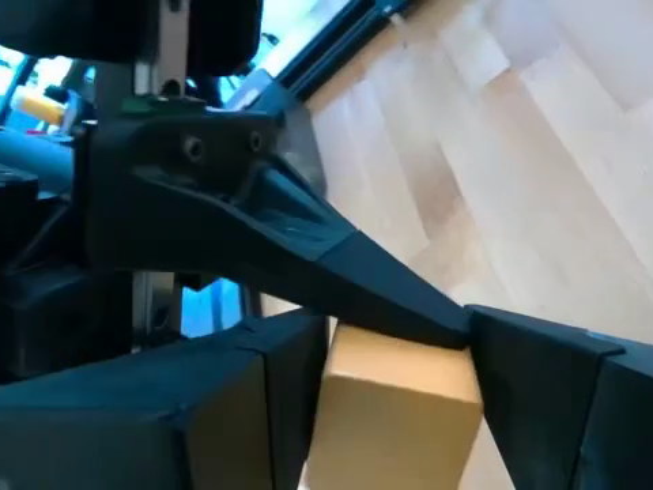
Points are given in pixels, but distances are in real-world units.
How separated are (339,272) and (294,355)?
28 millimetres

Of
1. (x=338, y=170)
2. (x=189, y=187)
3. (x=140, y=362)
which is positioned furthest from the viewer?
(x=338, y=170)

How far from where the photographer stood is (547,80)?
1.217 ft

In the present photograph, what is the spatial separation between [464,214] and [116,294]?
1.072ft

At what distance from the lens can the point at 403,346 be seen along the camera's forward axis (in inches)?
3.84

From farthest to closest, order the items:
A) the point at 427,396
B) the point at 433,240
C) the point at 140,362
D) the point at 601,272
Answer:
the point at 433,240 → the point at 601,272 → the point at 427,396 → the point at 140,362

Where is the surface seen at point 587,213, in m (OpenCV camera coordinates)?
(0.195, -0.024, 0.315)

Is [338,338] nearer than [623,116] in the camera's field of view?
Yes

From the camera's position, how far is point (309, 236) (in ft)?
0.359

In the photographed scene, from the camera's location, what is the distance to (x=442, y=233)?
40.3cm

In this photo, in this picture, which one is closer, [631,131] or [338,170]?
[631,131]

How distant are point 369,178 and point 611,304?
28.0 cm

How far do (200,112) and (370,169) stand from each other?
398 millimetres

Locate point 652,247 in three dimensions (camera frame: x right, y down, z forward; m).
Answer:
(0.218, 0.001, 0.278)

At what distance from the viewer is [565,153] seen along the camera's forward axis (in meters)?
0.341

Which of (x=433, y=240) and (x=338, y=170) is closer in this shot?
(x=433, y=240)

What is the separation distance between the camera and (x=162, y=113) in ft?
0.339

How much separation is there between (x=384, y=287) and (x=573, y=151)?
310mm

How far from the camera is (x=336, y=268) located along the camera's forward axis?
3.94 inches

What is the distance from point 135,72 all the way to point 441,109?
384 mm

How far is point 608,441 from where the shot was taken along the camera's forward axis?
6.0cm

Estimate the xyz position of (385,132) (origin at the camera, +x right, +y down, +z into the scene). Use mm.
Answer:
(68, -127, 497)

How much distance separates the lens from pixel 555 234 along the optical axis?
327 mm
